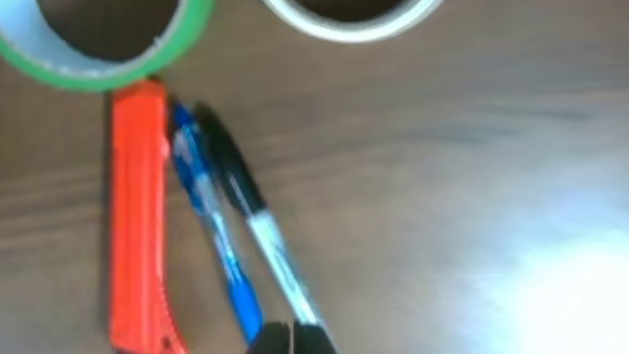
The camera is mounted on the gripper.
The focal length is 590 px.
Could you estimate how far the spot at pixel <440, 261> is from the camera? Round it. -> It's about 31 cm away.
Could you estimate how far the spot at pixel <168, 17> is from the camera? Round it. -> It's about 27 cm away.
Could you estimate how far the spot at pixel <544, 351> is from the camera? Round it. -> It's about 32 cm away.
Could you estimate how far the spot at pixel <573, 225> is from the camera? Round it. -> It's about 31 cm away.
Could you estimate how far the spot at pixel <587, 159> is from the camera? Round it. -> It's about 30 cm away.
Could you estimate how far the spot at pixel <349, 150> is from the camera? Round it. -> It's about 29 cm away.
